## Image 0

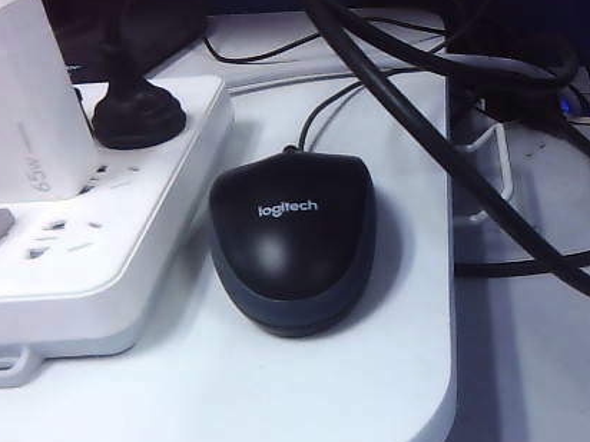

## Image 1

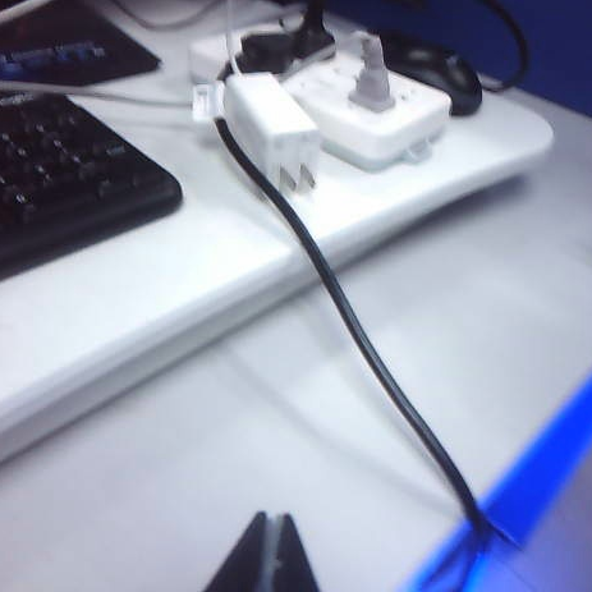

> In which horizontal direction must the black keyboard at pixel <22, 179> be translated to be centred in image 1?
right
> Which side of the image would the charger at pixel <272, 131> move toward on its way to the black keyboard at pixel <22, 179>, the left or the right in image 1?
left
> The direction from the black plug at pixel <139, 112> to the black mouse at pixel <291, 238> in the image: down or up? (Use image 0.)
down
